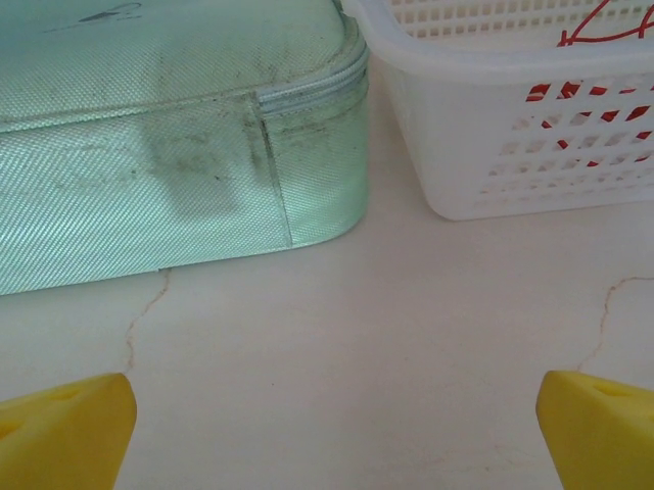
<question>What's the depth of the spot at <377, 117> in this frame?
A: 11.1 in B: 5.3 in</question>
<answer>A: 11.1 in</answer>
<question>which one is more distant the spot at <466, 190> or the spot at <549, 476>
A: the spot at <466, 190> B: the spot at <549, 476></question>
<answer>A: the spot at <466, 190></answer>
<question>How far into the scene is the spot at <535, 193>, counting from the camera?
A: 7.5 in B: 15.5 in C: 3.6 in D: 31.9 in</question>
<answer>A: 7.5 in</answer>
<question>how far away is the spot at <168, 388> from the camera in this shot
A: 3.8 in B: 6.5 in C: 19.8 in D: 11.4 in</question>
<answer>B: 6.5 in</answer>
